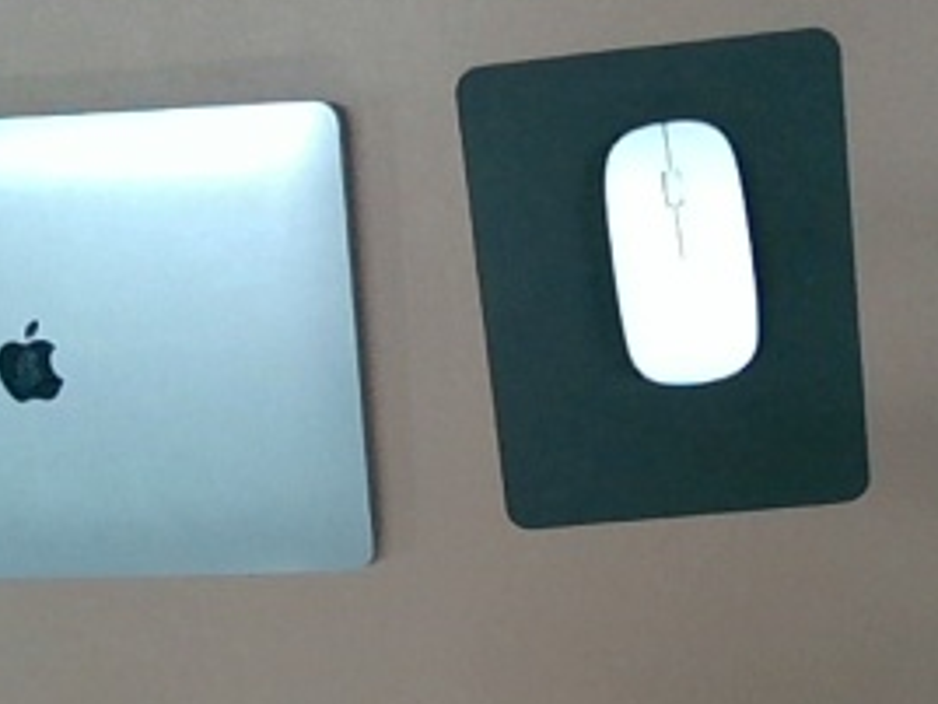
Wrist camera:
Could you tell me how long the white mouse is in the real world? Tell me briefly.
Around 11.1 centimeters, longest side.
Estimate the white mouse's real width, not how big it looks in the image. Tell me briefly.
Close to 5.9 centimeters.
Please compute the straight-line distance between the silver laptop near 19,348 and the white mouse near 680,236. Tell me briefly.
Approximately 30.2 centimeters.
